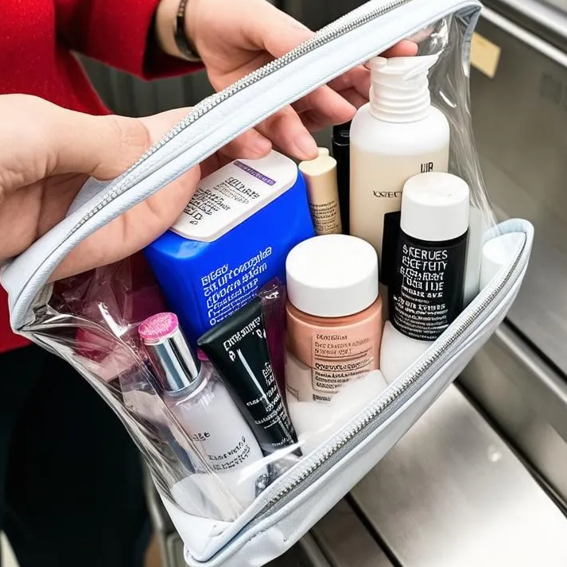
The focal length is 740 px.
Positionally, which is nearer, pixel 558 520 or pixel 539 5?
pixel 558 520

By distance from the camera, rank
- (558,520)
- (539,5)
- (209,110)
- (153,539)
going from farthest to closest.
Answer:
(153,539) → (539,5) → (558,520) → (209,110)

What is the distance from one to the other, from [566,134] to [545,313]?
0.51 ft

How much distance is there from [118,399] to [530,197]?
461mm

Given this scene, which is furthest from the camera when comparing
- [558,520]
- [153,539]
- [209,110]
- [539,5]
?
[153,539]

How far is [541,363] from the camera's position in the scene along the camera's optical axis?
1.79 ft

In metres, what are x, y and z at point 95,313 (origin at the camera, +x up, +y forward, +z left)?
(-0.01, 0.37, 0.09)

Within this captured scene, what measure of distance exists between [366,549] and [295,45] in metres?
0.31

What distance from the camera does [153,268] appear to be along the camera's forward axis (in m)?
0.35

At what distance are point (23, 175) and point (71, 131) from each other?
3 centimetres

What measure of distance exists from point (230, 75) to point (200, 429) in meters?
0.26

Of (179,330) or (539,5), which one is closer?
(179,330)

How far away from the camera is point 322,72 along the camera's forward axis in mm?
324

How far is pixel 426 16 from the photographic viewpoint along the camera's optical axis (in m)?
0.35

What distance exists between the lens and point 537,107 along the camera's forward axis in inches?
25.1

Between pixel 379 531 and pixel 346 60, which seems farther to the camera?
pixel 379 531

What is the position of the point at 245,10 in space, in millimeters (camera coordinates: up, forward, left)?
(175, 469, 25)

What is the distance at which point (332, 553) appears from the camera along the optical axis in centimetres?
47

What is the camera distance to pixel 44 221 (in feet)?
1.17

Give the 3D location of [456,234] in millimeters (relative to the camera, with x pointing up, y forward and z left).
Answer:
(24, 365, -86)

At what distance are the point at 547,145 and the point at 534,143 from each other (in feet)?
0.06

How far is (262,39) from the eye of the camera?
457mm

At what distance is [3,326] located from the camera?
53 cm
